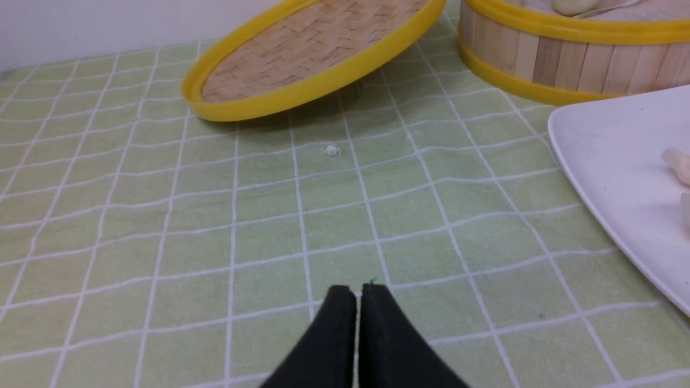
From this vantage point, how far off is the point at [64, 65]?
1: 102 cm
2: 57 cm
2
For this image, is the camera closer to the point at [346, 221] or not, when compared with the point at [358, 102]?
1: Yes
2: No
1
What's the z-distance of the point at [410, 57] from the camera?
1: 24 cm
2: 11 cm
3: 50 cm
3
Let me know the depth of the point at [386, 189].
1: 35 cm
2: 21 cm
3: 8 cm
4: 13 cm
1
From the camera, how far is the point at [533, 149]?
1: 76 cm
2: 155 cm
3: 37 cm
3
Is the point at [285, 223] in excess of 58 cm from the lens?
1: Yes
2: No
2
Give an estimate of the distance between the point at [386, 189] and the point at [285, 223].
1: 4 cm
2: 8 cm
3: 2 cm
2
